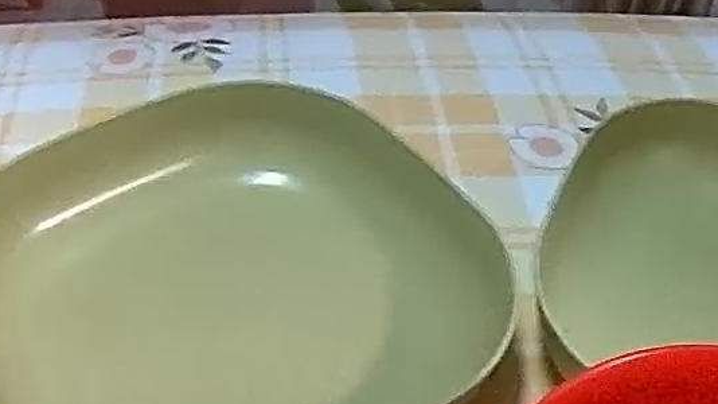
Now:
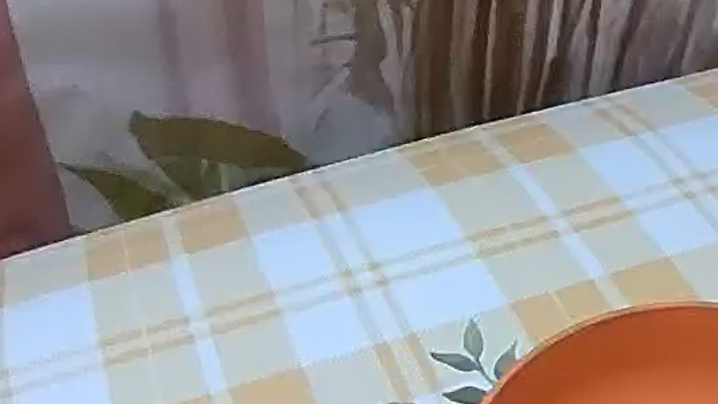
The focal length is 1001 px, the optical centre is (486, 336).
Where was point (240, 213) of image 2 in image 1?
[457, 20]
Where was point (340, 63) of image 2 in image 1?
out of view
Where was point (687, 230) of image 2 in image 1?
out of view
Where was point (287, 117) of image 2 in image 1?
out of view
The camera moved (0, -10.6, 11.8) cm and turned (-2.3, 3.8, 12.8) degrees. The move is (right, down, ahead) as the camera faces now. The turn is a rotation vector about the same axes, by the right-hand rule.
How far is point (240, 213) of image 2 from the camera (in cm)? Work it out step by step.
Same point in image 1: (457, 20)
Lens distortion: too large to triangulate
Estimated depth ≈ 28.6 cm
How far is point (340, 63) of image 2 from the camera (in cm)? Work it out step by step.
Same point in image 1: out of view, so can't triangulate
Estimated depth ≈ 34.3 cm
